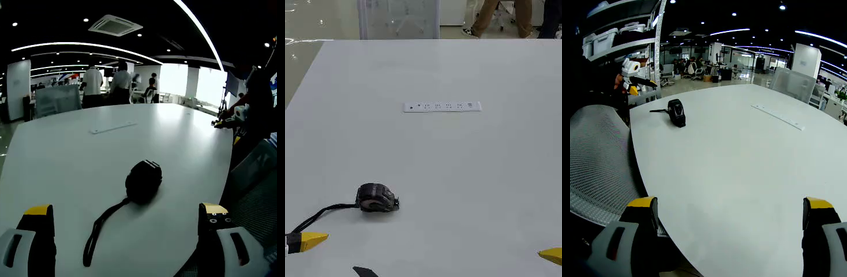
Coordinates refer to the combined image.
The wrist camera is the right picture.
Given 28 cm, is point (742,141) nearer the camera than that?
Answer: No
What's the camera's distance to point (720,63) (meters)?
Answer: ~4.827 m
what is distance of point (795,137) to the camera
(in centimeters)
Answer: ~39.5 cm
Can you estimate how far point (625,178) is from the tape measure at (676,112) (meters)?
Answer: ~0.275 m
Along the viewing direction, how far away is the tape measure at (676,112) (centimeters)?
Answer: ~42.0 cm
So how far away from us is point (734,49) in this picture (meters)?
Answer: ~5.247 m
